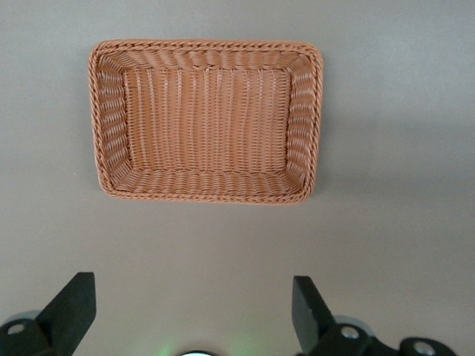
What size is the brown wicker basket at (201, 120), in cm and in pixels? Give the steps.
Actual size ~ 34.4 cm
Edge pixels: (93, 119), (318, 123)
Size in the image = sqrt((318 - 93)**2 + (123 - 119)**2) = 225 px
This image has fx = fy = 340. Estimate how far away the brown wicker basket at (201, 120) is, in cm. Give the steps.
Distance from the camera = focal length * actual size / size in the image = 340 * 34.4 / 225 = 52.0 cm
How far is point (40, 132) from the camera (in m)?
0.594
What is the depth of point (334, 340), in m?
0.103
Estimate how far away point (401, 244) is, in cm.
61.5
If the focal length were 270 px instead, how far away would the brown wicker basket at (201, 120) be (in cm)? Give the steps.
Distance from the camera = focal length * actual size / size in the image = 270 * 34.4 / 225 = 41.3 cm
